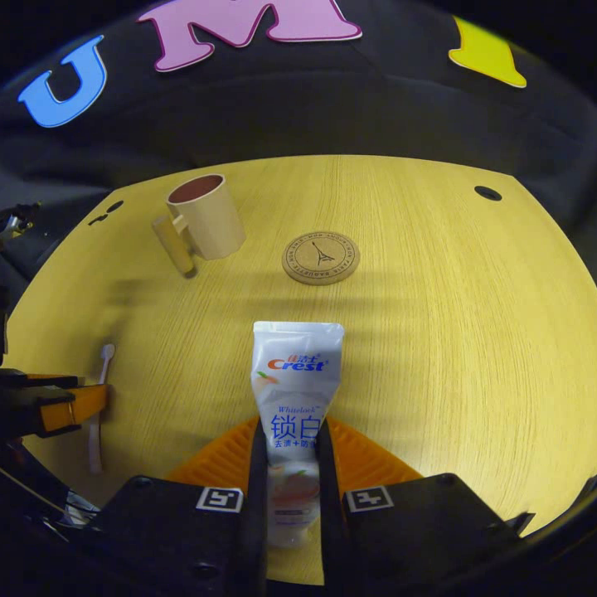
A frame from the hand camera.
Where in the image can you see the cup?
<206, 218>

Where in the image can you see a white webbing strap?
no white webbing strap visible

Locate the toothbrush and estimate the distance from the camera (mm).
<95, 448>, 207 millimetres

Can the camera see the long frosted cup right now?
no

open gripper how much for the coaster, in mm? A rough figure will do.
90 millimetres

